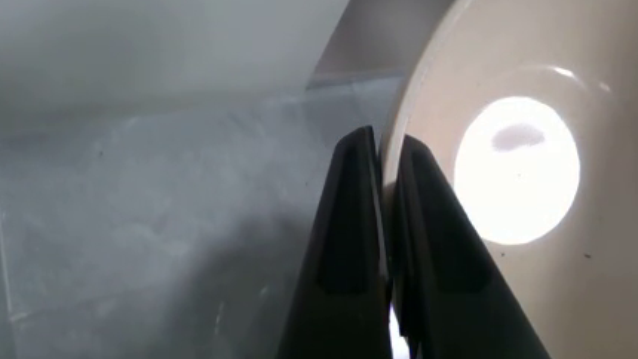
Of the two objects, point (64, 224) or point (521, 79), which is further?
point (64, 224)

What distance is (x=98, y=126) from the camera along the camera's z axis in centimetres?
73.1

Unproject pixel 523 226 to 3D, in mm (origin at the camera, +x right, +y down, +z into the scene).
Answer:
(74, 17, 172)

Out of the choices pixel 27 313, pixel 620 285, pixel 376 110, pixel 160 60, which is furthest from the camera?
pixel 376 110

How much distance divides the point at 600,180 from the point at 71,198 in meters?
0.702

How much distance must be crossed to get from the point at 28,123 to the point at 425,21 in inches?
21.85

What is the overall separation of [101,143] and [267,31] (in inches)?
14.60

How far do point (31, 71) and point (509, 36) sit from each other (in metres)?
0.454

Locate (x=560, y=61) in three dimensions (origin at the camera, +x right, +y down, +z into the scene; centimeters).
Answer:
(8.2, -4.0, 15.8)

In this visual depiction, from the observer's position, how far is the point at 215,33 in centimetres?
46.9

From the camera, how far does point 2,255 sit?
669mm

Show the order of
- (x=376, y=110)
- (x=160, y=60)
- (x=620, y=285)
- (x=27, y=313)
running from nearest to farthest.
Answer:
1. (x=620, y=285)
2. (x=160, y=60)
3. (x=27, y=313)
4. (x=376, y=110)

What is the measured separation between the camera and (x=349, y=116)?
83.7 centimetres

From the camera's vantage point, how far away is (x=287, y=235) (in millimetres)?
771

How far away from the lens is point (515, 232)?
172 mm

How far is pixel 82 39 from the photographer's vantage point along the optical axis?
1.386 feet

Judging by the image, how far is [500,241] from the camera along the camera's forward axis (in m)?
0.172

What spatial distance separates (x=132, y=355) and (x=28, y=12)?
0.487 metres

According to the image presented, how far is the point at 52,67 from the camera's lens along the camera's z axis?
46.1 cm

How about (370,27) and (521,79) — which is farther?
(370,27)

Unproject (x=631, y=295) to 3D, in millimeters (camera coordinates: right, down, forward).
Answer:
(105, 39, 156)

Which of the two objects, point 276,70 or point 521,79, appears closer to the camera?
point 521,79

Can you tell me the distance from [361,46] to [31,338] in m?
0.600
